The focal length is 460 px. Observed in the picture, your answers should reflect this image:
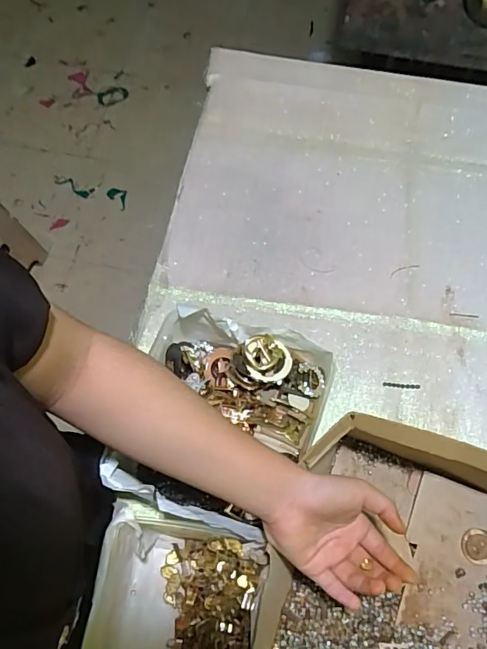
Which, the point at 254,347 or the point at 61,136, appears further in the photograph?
the point at 61,136

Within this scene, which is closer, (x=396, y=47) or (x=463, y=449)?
(x=463, y=449)

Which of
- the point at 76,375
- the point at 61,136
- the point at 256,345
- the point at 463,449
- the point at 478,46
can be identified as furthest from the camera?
the point at 61,136

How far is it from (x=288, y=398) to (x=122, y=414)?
0.184m

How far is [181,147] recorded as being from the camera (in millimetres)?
1707

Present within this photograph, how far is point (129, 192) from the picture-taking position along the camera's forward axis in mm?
1567

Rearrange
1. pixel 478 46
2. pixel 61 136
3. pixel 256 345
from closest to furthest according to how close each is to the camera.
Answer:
pixel 256 345 < pixel 478 46 < pixel 61 136

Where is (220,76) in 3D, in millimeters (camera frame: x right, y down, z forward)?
(-33, -375, 742)

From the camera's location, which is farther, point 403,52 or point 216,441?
point 403,52

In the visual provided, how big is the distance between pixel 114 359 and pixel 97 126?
1.575 meters

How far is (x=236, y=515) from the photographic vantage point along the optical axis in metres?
0.439

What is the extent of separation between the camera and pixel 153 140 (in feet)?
5.619

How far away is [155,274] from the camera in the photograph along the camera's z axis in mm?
607

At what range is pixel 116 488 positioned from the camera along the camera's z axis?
1.413 feet

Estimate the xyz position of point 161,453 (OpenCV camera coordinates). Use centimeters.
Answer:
(-6.3, 10.2, 36.0)

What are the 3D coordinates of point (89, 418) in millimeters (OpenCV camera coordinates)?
(-116, 72, 353)

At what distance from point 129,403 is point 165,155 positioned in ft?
4.820

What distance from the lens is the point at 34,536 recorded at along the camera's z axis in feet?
0.723

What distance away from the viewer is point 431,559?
43.5 cm

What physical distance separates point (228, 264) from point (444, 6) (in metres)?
0.582

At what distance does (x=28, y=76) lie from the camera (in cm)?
177.3

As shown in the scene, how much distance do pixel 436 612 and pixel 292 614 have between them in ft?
0.456

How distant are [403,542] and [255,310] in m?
0.313
